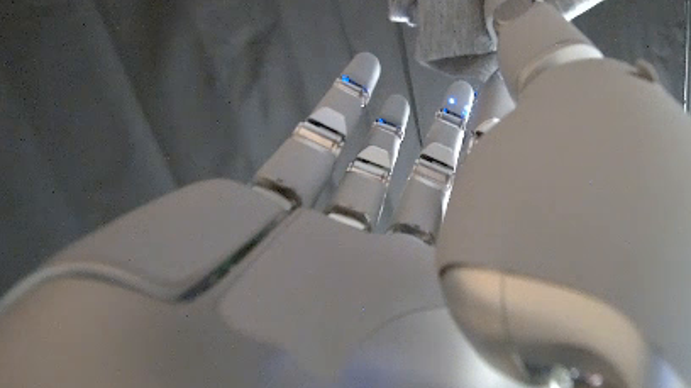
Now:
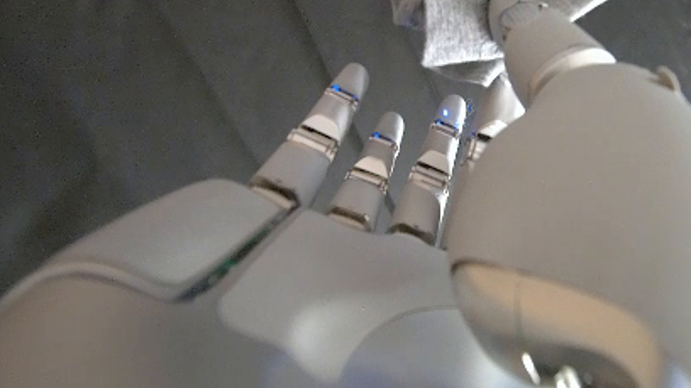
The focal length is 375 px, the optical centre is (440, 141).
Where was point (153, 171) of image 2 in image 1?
[300, 32]
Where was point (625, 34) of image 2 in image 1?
[600, 42]
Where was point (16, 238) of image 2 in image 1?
[241, 43]
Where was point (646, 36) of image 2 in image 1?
[617, 48]
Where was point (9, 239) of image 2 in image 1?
[238, 42]
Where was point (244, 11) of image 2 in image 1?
out of view
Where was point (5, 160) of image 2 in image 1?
[244, 5]
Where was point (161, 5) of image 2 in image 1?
out of view
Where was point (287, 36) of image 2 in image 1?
out of view
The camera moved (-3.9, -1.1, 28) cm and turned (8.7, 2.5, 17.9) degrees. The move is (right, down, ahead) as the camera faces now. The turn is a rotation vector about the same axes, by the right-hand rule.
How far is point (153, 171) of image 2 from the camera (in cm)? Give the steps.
In image 1: (300, 32)
Lens distortion: small, but non-square pixels can throw off triangulation
Depth ~ 28.9 cm
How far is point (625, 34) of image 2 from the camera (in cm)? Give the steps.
In image 1: (600, 42)
Lens distortion: small, but non-square pixels can throw off triangulation
Depth ~ 61.8 cm
